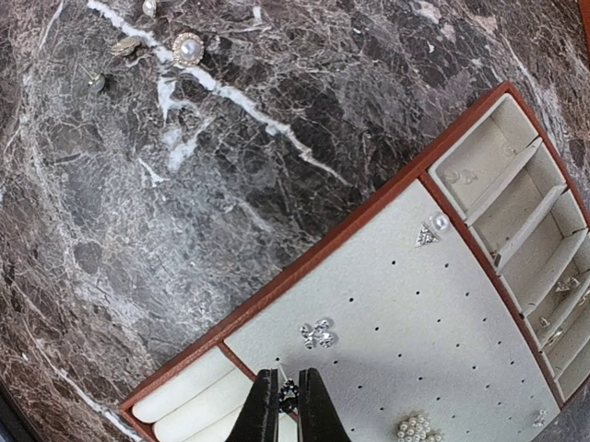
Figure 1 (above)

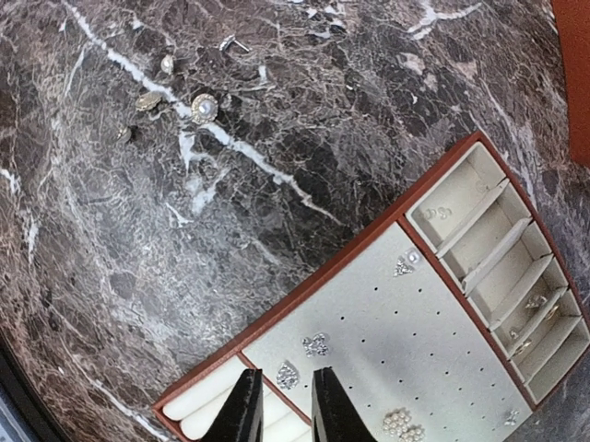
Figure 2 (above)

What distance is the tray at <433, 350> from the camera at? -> ~0.126 m
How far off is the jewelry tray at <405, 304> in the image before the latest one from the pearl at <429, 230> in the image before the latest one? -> ~0.026 m
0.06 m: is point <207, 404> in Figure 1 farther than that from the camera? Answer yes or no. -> Yes
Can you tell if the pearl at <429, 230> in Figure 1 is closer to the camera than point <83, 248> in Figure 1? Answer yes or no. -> Yes
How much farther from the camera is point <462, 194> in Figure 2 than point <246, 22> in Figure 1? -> 0.022 m
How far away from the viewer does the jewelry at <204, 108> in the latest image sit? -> ~0.145 m
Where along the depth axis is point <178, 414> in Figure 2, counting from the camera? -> ~0.133 m
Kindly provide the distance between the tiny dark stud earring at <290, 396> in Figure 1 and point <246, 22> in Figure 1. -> ~0.149 m
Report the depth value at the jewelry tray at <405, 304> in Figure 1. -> ~0.101 m
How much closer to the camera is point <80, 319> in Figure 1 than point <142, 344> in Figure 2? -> 0.027 m
